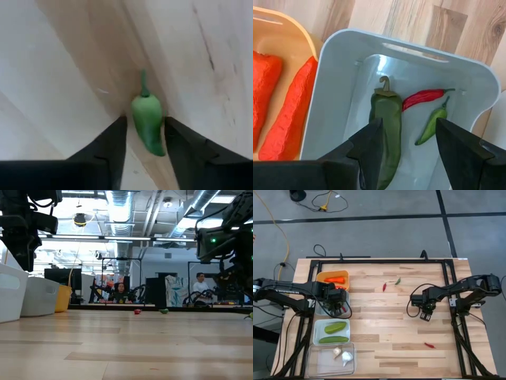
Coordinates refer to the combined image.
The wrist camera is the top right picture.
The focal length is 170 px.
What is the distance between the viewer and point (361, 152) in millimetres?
64

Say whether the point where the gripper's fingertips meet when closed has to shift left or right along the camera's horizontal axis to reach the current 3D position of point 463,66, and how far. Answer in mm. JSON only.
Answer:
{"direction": "right", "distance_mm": 50}

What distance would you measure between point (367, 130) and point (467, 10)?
0.606ft

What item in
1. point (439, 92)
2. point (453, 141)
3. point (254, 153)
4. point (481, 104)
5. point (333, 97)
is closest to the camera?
point (453, 141)

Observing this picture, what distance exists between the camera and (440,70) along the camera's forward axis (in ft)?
0.63

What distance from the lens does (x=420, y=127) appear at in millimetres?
208

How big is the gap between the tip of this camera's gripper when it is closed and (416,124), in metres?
0.11

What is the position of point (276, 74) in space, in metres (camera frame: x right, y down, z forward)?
(-0.124, -0.025, 0.217)

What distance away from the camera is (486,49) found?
0.610ft

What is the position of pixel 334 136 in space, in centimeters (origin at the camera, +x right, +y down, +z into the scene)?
(-5.1, 4.8, 19.9)

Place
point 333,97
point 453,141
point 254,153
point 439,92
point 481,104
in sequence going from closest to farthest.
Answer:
1. point 453,141
2. point 481,104
3. point 333,97
4. point 439,92
5. point 254,153

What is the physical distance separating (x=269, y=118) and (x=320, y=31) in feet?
0.45

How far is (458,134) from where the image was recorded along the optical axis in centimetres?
7.6

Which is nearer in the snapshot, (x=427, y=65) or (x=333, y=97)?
(x=333, y=97)

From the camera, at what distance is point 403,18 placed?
0.20 meters

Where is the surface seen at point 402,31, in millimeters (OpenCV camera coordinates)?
(28, -76, 202)

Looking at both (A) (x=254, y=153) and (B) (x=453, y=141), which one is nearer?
(B) (x=453, y=141)

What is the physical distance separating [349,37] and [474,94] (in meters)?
0.12

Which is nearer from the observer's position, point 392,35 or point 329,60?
point 329,60

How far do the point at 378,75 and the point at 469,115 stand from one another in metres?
0.11

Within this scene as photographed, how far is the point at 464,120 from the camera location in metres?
0.16

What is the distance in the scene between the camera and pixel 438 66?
0.18 meters

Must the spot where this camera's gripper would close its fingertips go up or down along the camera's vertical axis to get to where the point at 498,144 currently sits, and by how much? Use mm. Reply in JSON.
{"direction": "down", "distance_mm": 26}

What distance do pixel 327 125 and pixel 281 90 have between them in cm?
10.3

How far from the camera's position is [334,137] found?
0.650 ft

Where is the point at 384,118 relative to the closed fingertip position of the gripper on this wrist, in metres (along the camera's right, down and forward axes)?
(-0.014, 0.005, 0.078)

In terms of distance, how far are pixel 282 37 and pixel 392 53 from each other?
14.0 cm
